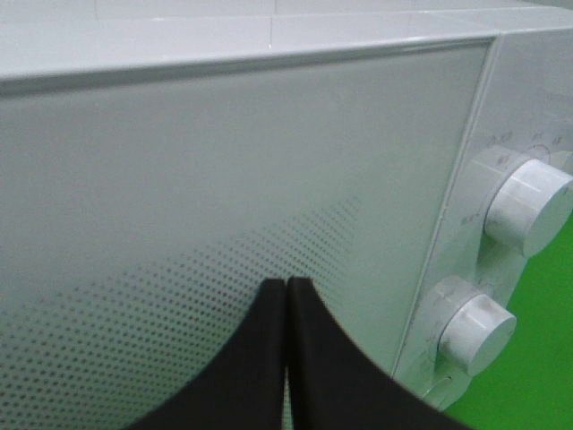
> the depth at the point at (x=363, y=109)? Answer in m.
Approx. 0.115 m
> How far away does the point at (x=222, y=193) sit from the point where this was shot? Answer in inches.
Approx. 3.9 in
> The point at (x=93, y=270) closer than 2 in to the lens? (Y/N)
N
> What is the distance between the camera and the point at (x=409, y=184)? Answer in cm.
Approx. 14.5 cm
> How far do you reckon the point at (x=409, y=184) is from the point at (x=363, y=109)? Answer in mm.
Approx. 41 mm
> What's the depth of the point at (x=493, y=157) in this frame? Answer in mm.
Approx. 171 mm
